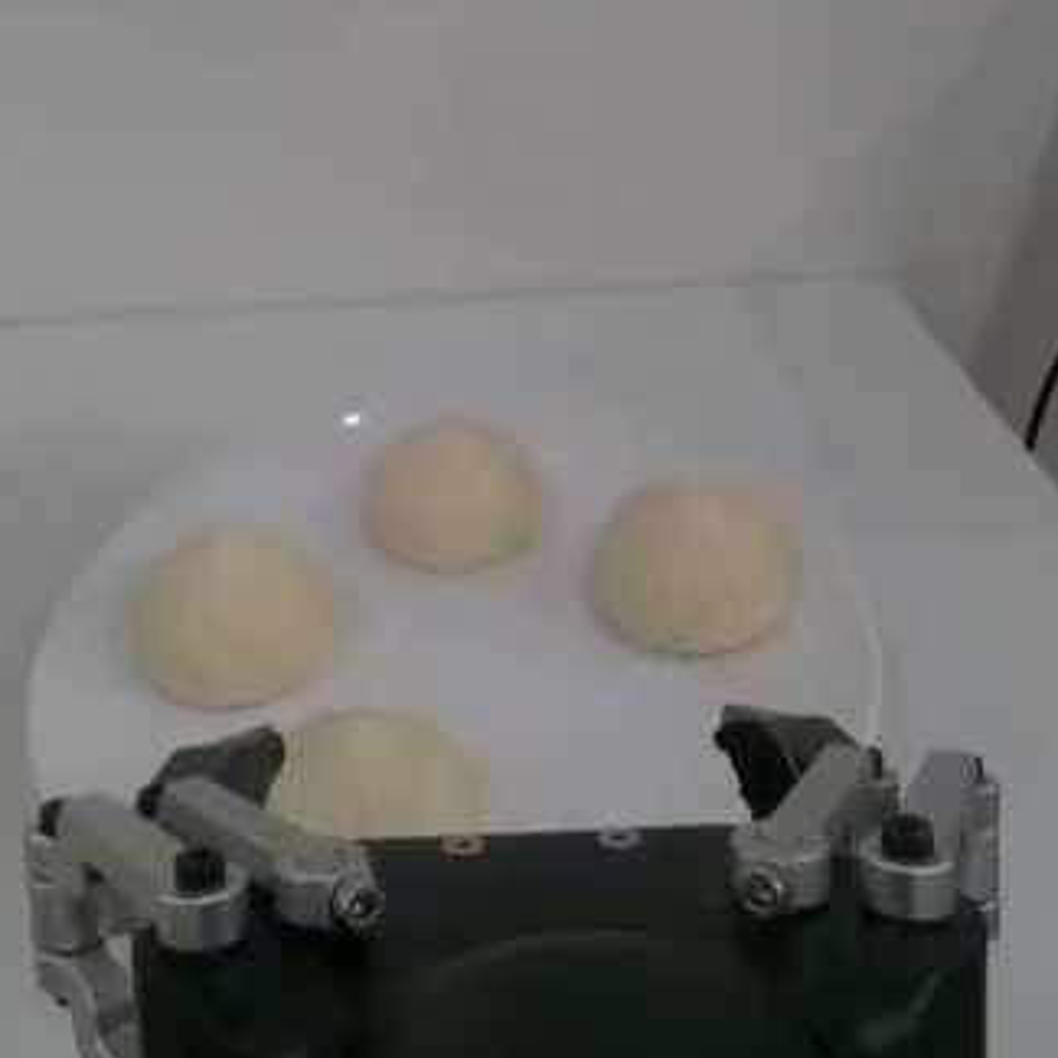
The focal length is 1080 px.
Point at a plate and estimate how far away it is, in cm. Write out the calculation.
Pixel: (484, 648)
Edges: (57, 610), (870, 610)
Size in pixels = 870 - 57 = 813 px
True size ≈ 31.9 cm
Depth = focal length × true size / size in pixels = 1080 × 31.9 / 813 = 42.4 cm
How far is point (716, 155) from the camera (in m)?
0.651
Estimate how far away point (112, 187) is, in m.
0.663
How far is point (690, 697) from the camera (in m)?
0.394
